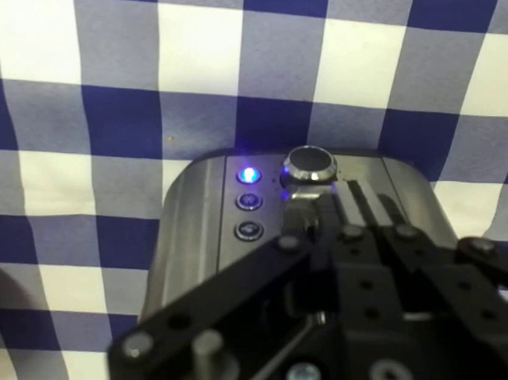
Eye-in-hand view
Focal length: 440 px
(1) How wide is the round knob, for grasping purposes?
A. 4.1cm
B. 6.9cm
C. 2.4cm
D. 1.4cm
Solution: C.
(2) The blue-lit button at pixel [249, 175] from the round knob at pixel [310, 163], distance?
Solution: 3.1cm.
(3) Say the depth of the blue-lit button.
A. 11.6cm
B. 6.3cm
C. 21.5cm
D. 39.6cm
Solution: C.
